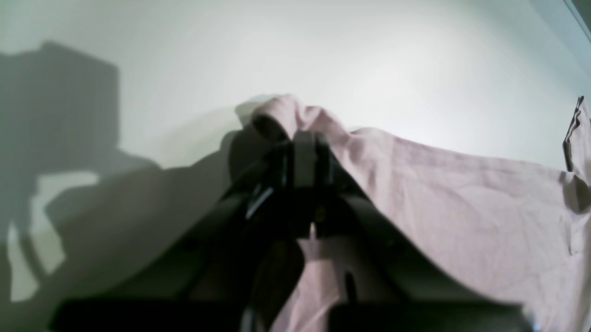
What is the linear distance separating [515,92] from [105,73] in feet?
1.153

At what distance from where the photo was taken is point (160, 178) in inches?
4.91

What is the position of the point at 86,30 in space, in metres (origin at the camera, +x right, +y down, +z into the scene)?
(-0.103, -0.067, 0.119)

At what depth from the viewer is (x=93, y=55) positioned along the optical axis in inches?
4.68

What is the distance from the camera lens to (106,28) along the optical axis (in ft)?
0.402

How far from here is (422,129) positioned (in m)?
0.197

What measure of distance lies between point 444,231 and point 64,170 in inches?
8.94

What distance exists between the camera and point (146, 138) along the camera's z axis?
12.4cm

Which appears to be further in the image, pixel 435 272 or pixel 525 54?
pixel 525 54

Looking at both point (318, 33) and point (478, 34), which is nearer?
point (318, 33)

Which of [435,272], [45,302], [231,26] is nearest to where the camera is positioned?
[435,272]

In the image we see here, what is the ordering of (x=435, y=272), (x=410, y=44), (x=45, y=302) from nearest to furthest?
(x=435, y=272), (x=45, y=302), (x=410, y=44)

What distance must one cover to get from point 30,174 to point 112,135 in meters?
0.035

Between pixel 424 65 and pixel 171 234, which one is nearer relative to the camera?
pixel 171 234

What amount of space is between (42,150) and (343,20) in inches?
7.47

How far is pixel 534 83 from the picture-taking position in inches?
10.95

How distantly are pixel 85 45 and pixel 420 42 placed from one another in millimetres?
229

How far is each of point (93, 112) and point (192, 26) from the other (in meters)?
0.068

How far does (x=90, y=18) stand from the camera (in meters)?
0.120

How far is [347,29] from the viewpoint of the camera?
0.182m

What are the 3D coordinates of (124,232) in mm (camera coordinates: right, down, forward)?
(-82, 30, 116)

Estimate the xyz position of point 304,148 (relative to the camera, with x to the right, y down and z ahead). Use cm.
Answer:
(0.1, -0.8, 10.3)

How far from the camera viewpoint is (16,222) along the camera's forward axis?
0.103m
